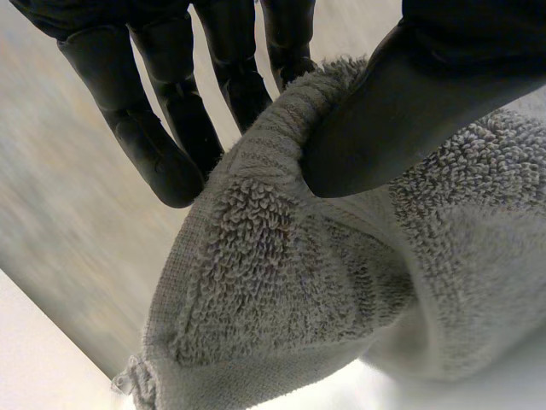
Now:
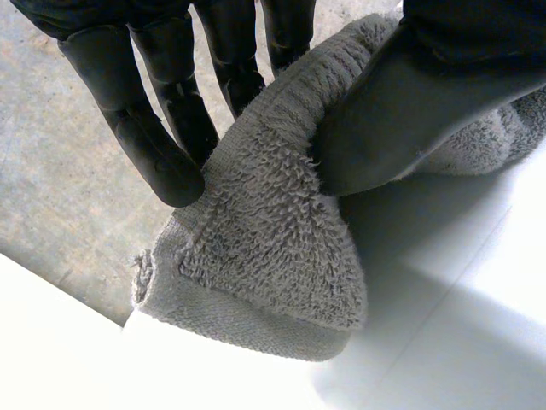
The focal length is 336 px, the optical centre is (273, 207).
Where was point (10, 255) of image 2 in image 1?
[25, 288]
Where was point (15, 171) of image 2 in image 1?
[55, 209]
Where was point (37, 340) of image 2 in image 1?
[36, 398]
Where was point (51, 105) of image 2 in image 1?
[107, 155]
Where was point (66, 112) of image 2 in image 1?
[119, 164]
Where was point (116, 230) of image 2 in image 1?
[133, 282]
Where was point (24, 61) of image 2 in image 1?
[95, 113]
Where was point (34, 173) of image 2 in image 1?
[72, 215]
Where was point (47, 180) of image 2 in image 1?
[82, 223]
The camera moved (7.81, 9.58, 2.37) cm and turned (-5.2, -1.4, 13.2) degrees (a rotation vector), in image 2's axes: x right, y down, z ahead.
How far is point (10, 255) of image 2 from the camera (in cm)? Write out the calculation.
In image 1: (25, 288)
Lens distortion: small
With the camera's turn undone = (25, 288) rotated by (5.2, 1.4, -13.2) degrees = (64, 306)
Disparity in x = 64 - 10 = 54 px
Pixels from centre = 64 - 273 = -209 px
Depth = (focal length · move right - pixels from centre · move ahead) / disparity = (336 · 7.81 - (-209) · 2.37) / 54 = (2624.16 - (-495.33)) / 54 = 3119.49 / 54 = 57.8 cm
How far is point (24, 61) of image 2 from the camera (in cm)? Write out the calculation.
In image 1: (95, 113)
Lens distortion: small
With the camera's turn undone = (95, 113) rotated by (5.2, 1.4, -13.2) degrees = (81, 124)
Disparity in y = 124 - 61 = 63 px
Pixels from centre = 124 - 207 = -83 px
Depth = (focal length · move down - pixels from centre · move ahead) / disparity = (336 · 9.58 - (-83) · 2.37) / 63 = (3218.88 - (-196.71)) / 63 = 3415.59 / 63 = 54.2 cm
